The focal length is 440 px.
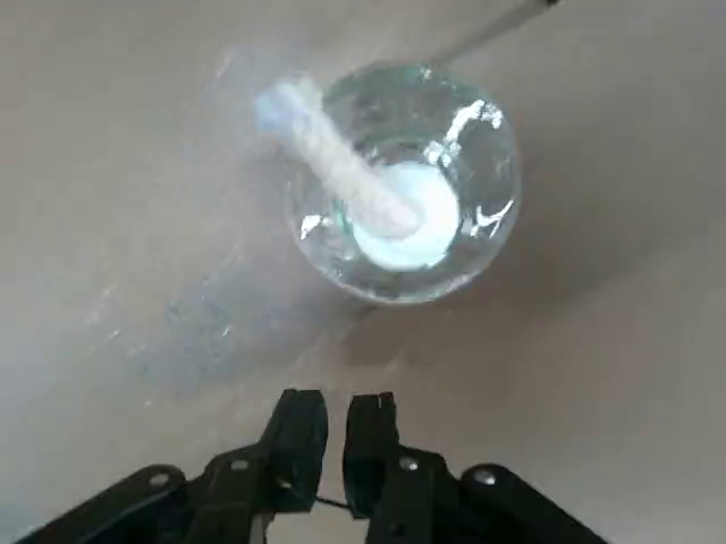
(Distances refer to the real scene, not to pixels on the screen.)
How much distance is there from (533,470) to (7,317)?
0.918 ft

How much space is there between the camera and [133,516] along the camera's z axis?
0.087 metres

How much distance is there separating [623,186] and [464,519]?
151mm

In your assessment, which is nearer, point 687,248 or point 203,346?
point 687,248

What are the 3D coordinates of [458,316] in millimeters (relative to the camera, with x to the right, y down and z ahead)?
(43, 19, 203)

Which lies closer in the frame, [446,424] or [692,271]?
[692,271]

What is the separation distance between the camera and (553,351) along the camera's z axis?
0.205 meters

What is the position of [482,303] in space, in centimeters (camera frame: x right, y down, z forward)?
(5.3, 1.2, 20.0)

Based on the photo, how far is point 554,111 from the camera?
6.85 inches

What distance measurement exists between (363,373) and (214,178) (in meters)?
0.114

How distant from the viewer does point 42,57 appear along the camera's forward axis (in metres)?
0.182

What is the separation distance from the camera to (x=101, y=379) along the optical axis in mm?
227

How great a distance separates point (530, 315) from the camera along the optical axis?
0.200 meters

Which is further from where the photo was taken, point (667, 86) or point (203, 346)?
point (203, 346)

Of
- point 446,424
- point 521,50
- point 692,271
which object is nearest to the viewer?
point 521,50

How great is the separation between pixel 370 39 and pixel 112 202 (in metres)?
0.134

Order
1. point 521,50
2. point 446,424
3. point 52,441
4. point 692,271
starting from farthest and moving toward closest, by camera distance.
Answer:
point 52,441
point 446,424
point 692,271
point 521,50

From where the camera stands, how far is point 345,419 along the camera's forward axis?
22.3 centimetres

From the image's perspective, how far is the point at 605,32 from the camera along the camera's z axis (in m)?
0.164

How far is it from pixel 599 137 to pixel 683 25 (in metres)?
0.046

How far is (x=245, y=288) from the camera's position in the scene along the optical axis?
0.675 feet

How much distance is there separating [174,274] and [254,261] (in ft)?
0.132

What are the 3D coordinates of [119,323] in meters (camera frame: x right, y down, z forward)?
(-0.122, 0.023, 0.216)
